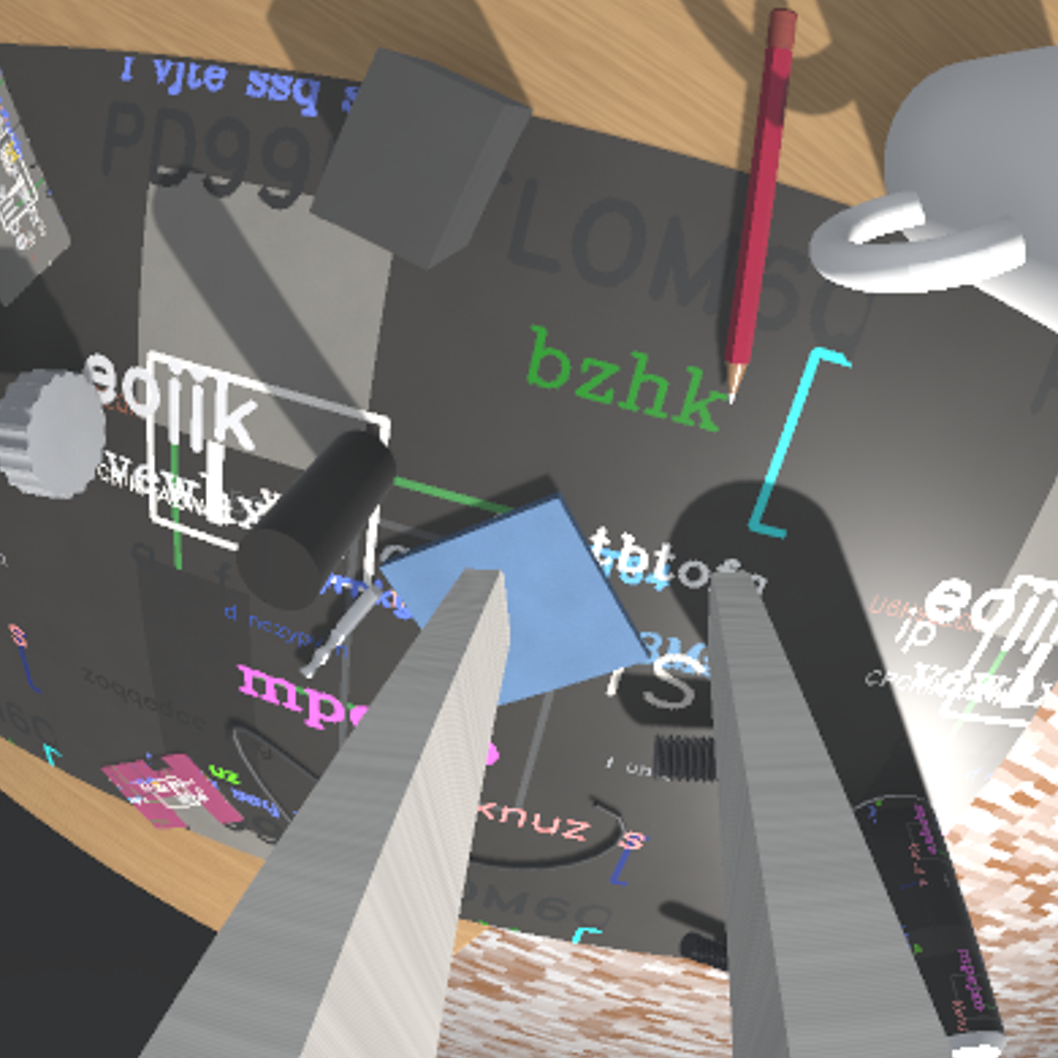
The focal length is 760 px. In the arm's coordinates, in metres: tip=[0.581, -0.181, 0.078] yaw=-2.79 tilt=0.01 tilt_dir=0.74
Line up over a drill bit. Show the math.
Drill bit: pixel (345, 628)
Going straight down, the gripper lands at: (631, 377)
Gap right in the image ≈ -0.112 m
Gap up in the image ≈ -0.100 m
Image right, in the arm's axes = (cos(yaw), sin(yaw)) = (cos(-2.79), sin(-2.79)) = (-0.939, -0.344)
Image up, in the arm's axes = (-sin(yaw), cos(yaw)) = (0.344, -0.939)
Move = gap right × image right + gap up × image up = -0.112 × (-0.939, -0.344) + (-0.100) × (0.344, -0.939) = (0.071, 0.132) m
New position = tip + move = (0.581, -0.181) + (0.071, 0.132) = (0.652, -0.049) m
Distance to move = √(0.071² + 0.132²) = 0.150 m
Already lined up (within 0.02 m)? 0.150 ≥ 0.02, so no
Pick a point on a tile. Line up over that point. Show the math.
Tile: pixel (543, 595)
Going straight down, the gripper lands at: (631, 377)
Gap right in the image ≈ -0.031 m
Gap up in the image ≈ -0.080 m
Image right, in the arm's axes = (cos(yaw), sin(yaw)) = (cos(-2.79), sin(-2.79)) = (-0.939, -0.344)
Image up, in the arm's axes = (-sin(yaw), cos(yaw)) = (0.344, -0.939)
Move = gap right × image right + gap up × image up = -0.031 × (-0.939, -0.344) + (-0.080) × (0.344, -0.939) = (0.002, 0.086) m
New position = tip + move = (0.581, -0.181) + (0.002, 0.086) = (0.583, -0.095) m
Distance to move = √(0.002² + 0.086²) = 0.086 m
Already lined up (within 0.02 m)? 0.086 ≥ 0.02, so no
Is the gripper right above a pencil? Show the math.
Pencil: pixel (760, 193)
Going straight down, the gripper lands at: (631, 377)
Gap right in the image ≈ 0.039 m
Gap up in the image ≈ 0.059 m
Image right, in the arm's axes = (cos(yaw), sin(yaw)) = (cos(-2.79), sin(-2.79)) = (-0.939, -0.344)
Image up, in the arm's axes = (-sin(yaw), cos(yaw)) = (0.344, -0.939)
Move = gap right × image right + gap up × image up = 0.039 × (-0.939, -0.344) + 0.059 × (0.344, -0.939) = (-0.016, -0.069) m
New position = tip + move = (0.581, -0.181) + (-0.016, -0.069) = (0.565, -0.250) m
Distance to move = √((-0.016)² + (-0.069)²) = 0.071 m
Lined up (within 0.02 m)? 0.071 ≥ 0.02, so no
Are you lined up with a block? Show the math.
Block: pixel (419, 158)
Going straight down, the gripper lands at: (631, 377)
Gap right in the image ≈ -0.050 m
Gap up in the image ≈ 0.072 m
Image right, in the arm's axes = (cos(yaw), sin(yaw)) = (cos(-2.79), sin(-2.79)) = (-0.939, -0.344)
Image up, in the arm's axes = (-sin(yaw), cos(yaw)) = (0.344, -0.939)
Move = gap right × image right + gap up × image up = -0.050 × (-0.939, -0.344) + 0.072 × (0.344, -0.939) = (0.072, -0.050) m
New position = tip + move = (0.581, -0.181) + (0.072, -0.050) = (0.653, -0.231) m
Distance to move = √(0.072² + (-0.050)²) = 0.088 m
Lined up (within 0.02 m)? 0.088 ≥ 0.02, so no
